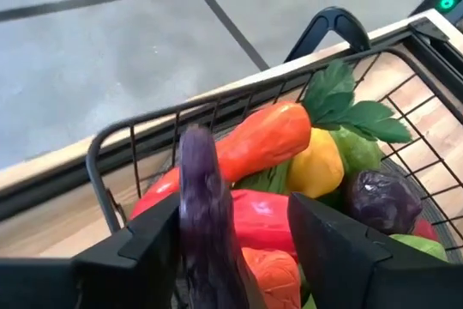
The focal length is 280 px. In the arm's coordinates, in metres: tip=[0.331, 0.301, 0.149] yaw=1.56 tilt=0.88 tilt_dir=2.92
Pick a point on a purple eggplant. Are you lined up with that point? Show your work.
Purple eggplant: pixel (201, 202)
Going straight down, the gripper lands at: (188, 261)
Gap right in the picture ~ -0.021 m (as if seen from straight overhead; perspective puts the point's pixel right of the landing spot)
Gap up in the picture ~ -0.008 m (as if seen from straight overhead; perspective puts the point's pixel above the landing spot)
Picture right, in the arm's axes = (cos(yaw), sin(yaw)) = (cos(1.56), sin(1.56)) = (0.011, 1.000)
Picture up, in the arm's axes = (-sin(yaw), cos(yaw)) = (-1.000, 0.011)
Move = gap right * picture right + gap up * picture up = -0.021 * (0.011, 1.000) + (-0.008) * (-1.000, 0.011) = (0.008, -0.021) m
Target = tip + move = (0.331, 0.301) + (0.008, -0.021) = (0.339, 0.280) m
Distance to move = sqrt(0.008**2 + (-0.021)**2) = 0.022 m
Lined up (within 0.02 m)? 0.022 >= 0.02, so no
